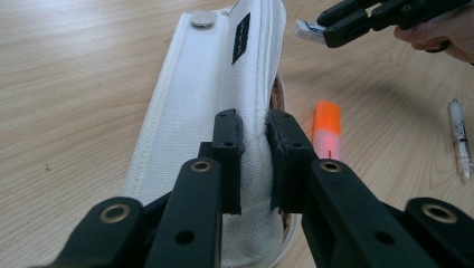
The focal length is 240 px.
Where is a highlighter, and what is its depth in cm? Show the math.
Position in the image: (326, 128)
Edge pixels: (313, 130), (340, 130)
Apparent size = 340 - 313 = 27 px
Actual size ≈ 2.6 cm
Depth = focal length × actual size / apparent size = 240 × 2.6 / 27 = 23.1 cm
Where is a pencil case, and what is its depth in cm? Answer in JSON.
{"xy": [218, 77], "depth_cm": 21.6}
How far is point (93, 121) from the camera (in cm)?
18.5
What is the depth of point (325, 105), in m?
0.24
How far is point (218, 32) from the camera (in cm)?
25.2
